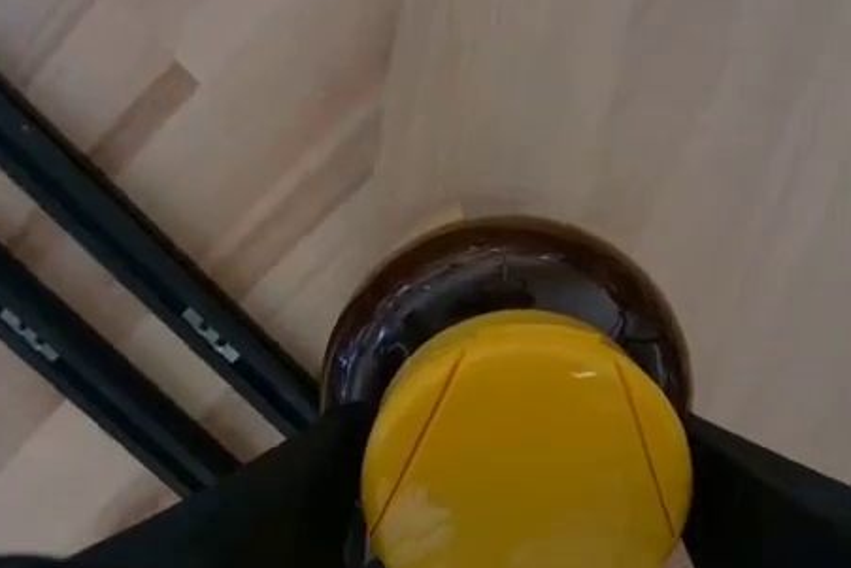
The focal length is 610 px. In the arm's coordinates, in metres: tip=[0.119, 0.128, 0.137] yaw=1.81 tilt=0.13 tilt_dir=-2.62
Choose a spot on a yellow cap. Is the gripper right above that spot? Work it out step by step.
Yellow cap: pixel (527, 476)
Where the gripper would land: (521, 445)
Gap right in the image ≈ -0.001 m
Gap up in the image ≈ 0.006 m (measured in the arm's xy plane; from this camera angle, the point appears below the landing spot)
Image right, in the arm's axes = (cos(yaw), sin(yaw)) = (cos(1.81), sin(1.81)) = (-0.237, 0.972)
Image up, in the arm's axes = (-sin(yaw), cos(yaw)) = (-0.972, -0.237)
Move = gap right · image right + gap up · image up = -0.001 · (-0.237, 0.972) + 0.006 · (-0.972, -0.237) = (-0.006, -0.002) m
New position = tip + move = (0.119, 0.128) + (-0.006, -0.002) = (0.113, 0.126) m
Length of the move = √((-0.006)² + (-0.002)²) = 0.006 m
Lined up (within 0.02 m)? 0.006 < 0.02, so yes
